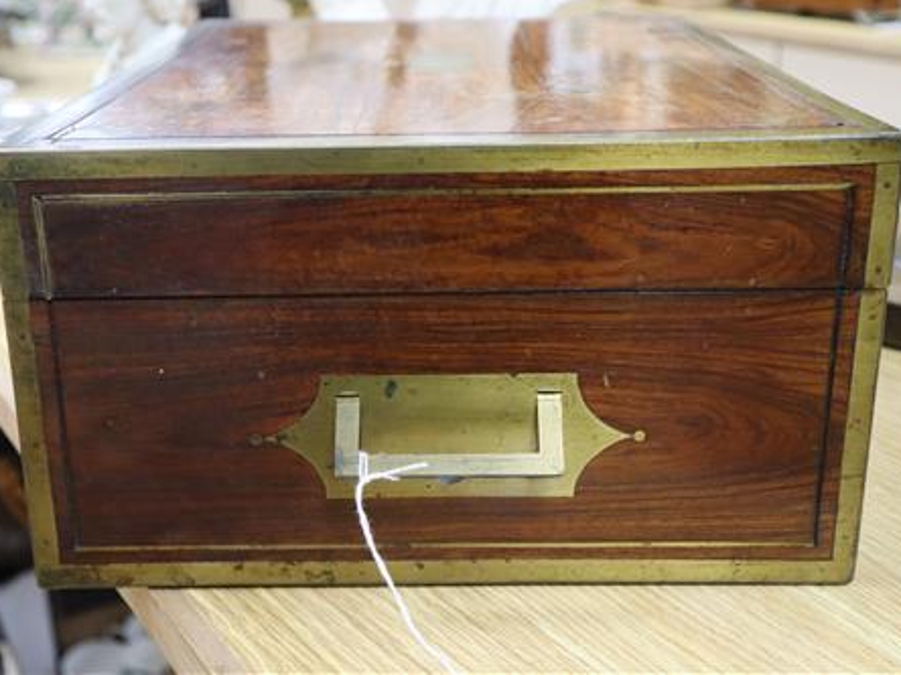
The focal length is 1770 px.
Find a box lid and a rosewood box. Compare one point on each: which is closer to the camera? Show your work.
Box lid: at (451, 94), depth ≈ 57.2 cm
Rosewood box: at (449, 309), depth ≈ 51.0 cm
Compare the depths: 51.0 < 57.2
Answer: rosewood box
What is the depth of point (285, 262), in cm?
50.4
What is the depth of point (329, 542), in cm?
52.9
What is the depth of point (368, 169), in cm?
49.4
